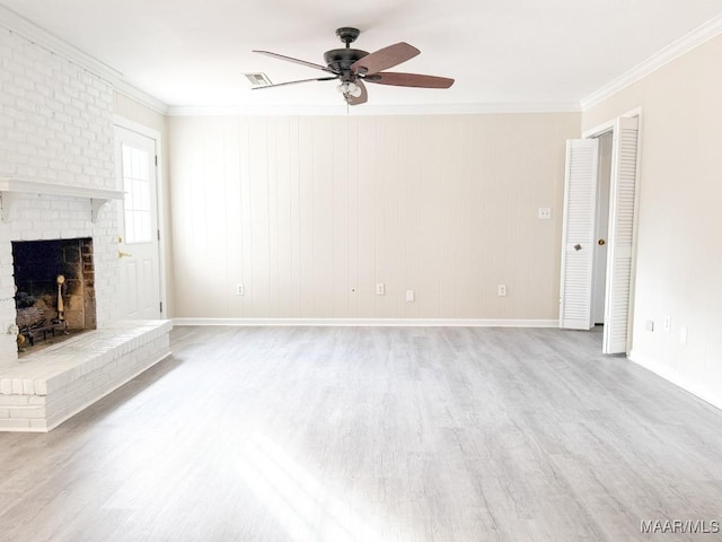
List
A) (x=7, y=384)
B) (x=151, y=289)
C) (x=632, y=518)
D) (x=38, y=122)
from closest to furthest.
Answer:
(x=632, y=518) → (x=7, y=384) → (x=38, y=122) → (x=151, y=289)

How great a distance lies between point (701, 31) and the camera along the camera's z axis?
3.21 meters

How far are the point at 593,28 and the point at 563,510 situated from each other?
3.01m

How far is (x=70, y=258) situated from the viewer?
389cm

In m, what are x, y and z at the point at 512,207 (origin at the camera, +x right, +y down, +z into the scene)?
(1.77, -0.74, 5.49)

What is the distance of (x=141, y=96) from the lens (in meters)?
4.79

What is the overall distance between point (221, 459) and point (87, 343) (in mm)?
1718

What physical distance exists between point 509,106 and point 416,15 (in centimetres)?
274

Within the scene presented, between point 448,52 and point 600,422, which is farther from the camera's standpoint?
point 448,52

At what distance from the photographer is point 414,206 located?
5520mm

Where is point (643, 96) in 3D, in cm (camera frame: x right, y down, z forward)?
(244, -150, 406)

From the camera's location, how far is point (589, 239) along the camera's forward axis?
529 cm

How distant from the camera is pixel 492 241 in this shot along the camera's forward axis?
217 inches

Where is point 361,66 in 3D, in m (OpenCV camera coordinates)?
(0.00, -1.25, 2.88)

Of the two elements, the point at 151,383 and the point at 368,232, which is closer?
the point at 151,383

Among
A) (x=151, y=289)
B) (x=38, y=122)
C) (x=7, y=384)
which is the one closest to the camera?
(x=7, y=384)

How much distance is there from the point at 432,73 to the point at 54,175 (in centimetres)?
320

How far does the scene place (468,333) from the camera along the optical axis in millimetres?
5219

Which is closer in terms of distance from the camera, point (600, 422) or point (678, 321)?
point (600, 422)

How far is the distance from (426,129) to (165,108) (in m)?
3.00

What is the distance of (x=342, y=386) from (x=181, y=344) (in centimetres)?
208

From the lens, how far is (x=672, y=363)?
3609 mm

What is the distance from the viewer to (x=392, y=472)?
2303mm
